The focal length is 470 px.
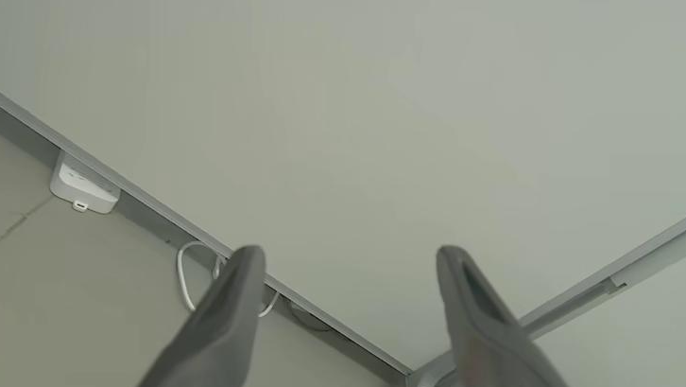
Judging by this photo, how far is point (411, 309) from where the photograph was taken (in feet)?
2.739

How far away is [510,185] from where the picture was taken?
694mm

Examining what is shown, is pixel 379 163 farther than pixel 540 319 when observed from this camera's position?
No

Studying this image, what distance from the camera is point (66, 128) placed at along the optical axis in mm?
685

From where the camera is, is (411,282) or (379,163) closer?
(379,163)

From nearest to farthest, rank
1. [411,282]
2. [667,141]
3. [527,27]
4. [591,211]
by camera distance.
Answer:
[527,27], [667,141], [591,211], [411,282]

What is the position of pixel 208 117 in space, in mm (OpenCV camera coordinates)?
(-187, -106, 667)

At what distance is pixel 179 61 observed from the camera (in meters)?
0.629

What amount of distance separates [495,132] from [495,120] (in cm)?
1.8

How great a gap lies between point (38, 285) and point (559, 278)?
79.7 cm

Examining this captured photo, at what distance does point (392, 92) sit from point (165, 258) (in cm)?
46.2

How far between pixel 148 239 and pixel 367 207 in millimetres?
370

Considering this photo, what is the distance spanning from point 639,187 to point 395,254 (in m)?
0.393

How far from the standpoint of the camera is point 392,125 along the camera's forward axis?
0.657m

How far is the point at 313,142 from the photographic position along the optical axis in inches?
26.59

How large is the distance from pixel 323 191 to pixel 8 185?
44.8 centimetres

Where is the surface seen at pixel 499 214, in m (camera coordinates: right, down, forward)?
(0.249, 0.032, 0.721)

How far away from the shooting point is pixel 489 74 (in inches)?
24.14

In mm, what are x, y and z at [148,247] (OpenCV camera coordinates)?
(-318, 88, 770)

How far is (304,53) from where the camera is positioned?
2.012 feet

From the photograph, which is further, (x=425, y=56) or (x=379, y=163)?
(x=379, y=163)

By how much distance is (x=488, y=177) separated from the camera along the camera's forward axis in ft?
2.260

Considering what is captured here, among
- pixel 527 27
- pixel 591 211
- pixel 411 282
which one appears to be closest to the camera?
pixel 527 27
